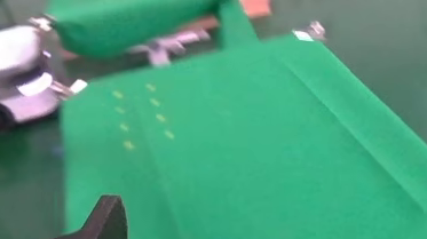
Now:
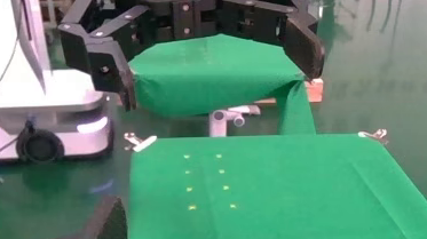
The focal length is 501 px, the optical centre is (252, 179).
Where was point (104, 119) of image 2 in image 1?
[47, 76]
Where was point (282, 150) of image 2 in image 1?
[215, 66]
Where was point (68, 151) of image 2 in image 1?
[18, 117]
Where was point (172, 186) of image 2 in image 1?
[105, 127]
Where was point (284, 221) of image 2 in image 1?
[223, 139]
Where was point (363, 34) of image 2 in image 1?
out of view
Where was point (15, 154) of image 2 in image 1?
out of view
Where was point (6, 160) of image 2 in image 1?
out of view
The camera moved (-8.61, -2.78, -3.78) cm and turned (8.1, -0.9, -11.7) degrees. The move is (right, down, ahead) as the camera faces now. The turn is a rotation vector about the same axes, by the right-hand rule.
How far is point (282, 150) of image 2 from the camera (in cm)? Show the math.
Same point in image 1: (215, 66)
Lens distortion: small
With the camera's turn undone = (215, 66) rotated by (-8.1, 0.9, 11.7) degrees = (240, 134)
Parallax in x = 240 − 282 = -42 px
Pixels from centre = 240 − 252 = -12 px
Depth = (focal length × move right − pixels from centre × move ahead) ÷ parallax = (501 × (-8.61) − (-12) × (-3.78)) ÷ (-42) = (-4313.61 − 45.36) ÷ (-42) = -4358.97 ÷ (-42) = 103.8 cm
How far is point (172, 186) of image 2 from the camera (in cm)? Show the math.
Same point in image 1: (105, 127)
Lens distortion: small
With the camera's turn undone = (105, 127) rotated by (-8.1, 0.9, 11.7) degrees = (121, 170)
Parallax in x = 121 − 172 = -51 px
Pixels from centre = 121 − 252 = -131 px
Depth = (focal length × move right − pixels from centre × move ahead) ÷ parallax = (501 × (-8.61) − (-131) × (-3.78)) ÷ (-51) = (-4313.61 − 495.18) ÷ (-51) = -4808.79 ÷ (-51) = 94.3 cm
